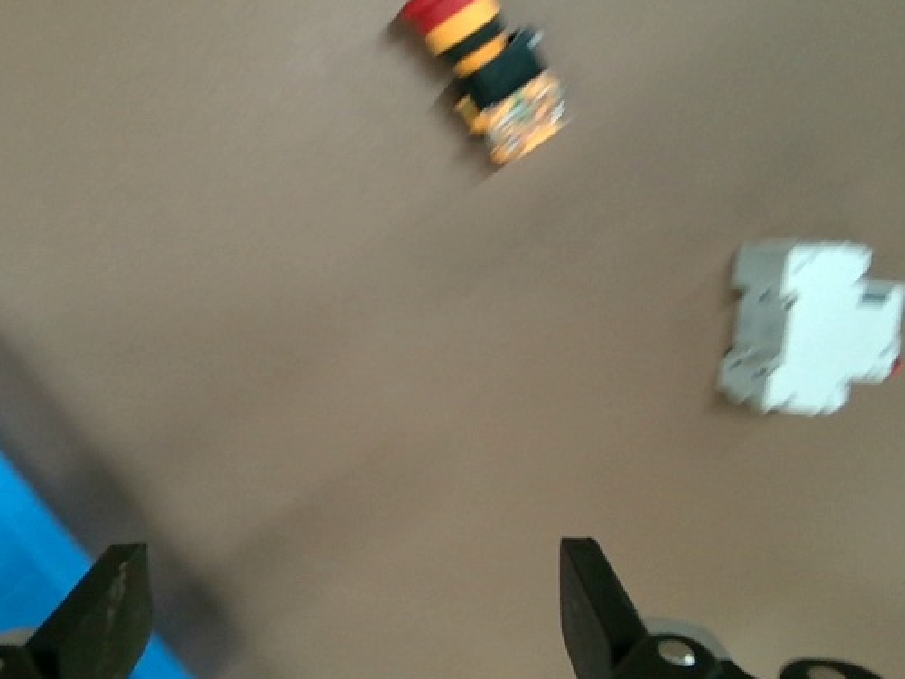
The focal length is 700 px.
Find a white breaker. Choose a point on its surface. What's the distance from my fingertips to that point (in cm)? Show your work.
Where the fingertips would meet: at (355, 553), depth ≈ 16.4 cm
White breaker: at (811, 327), depth ≈ 31.9 cm
Ahead = object depth − fingertip depth = 31.9 − 16.4 = 15.5 cm
Right of the fingertips ≈ 20.0 cm
Down from the fingertips ≈ -4.7 cm
Straight-line distance = √(ahead² + right² + down²) = √(15.5² + 20.0² + (-4.7)²) = 25.7 cm
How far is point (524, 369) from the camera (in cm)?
33.1
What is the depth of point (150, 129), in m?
0.284
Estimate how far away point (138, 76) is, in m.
0.280
